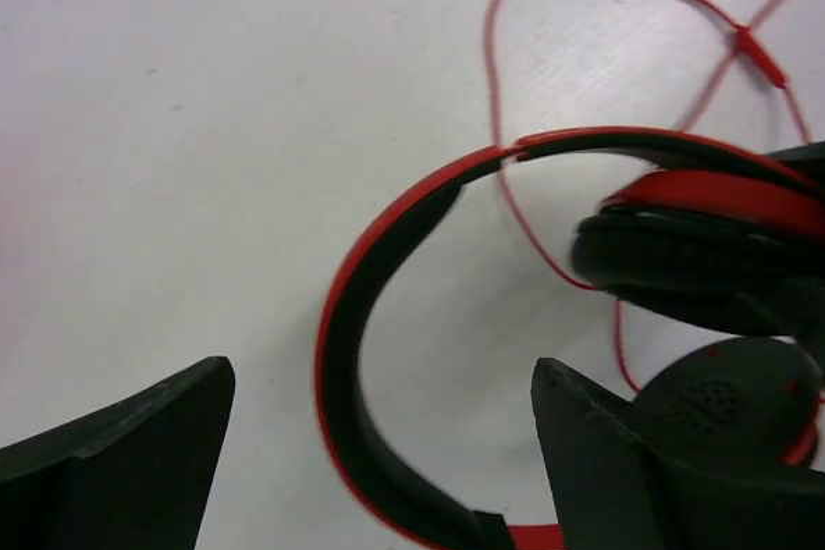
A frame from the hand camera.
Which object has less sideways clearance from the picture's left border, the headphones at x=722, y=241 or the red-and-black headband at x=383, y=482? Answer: The red-and-black headband.
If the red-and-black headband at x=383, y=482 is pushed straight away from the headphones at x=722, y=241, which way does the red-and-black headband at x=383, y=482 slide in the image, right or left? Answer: Left.
